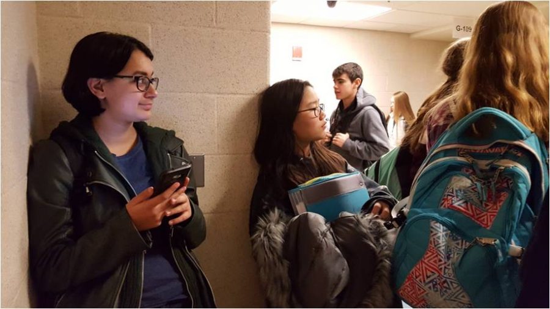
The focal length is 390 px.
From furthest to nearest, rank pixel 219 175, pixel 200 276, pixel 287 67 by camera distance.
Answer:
pixel 287 67, pixel 219 175, pixel 200 276

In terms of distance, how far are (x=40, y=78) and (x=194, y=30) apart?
514 mm

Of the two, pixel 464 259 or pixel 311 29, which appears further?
pixel 311 29

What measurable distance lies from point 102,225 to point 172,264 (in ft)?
0.76

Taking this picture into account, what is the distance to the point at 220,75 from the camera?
4.66ft

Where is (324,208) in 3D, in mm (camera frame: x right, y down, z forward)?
(171, 188, 1354)

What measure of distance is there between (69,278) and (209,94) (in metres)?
0.74

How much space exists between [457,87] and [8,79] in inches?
50.9

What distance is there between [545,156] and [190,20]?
1.16m

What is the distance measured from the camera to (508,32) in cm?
113

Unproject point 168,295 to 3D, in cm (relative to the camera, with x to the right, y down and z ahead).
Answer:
(-30, 39, 109)

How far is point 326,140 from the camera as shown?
8.60 feet

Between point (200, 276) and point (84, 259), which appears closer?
point (84, 259)

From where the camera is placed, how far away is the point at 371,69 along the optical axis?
5.35m

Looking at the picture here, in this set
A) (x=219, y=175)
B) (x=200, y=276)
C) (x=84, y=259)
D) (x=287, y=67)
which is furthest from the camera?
(x=287, y=67)

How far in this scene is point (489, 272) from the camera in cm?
98

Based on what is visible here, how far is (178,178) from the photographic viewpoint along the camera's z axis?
40.4 inches

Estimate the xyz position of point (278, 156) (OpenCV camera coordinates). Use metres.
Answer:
(0.01, 0.01, 1.48)

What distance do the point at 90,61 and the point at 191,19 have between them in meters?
0.41

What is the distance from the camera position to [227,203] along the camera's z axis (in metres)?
1.49

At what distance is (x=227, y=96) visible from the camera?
144 cm

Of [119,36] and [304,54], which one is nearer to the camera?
[119,36]

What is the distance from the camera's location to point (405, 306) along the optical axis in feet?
5.17
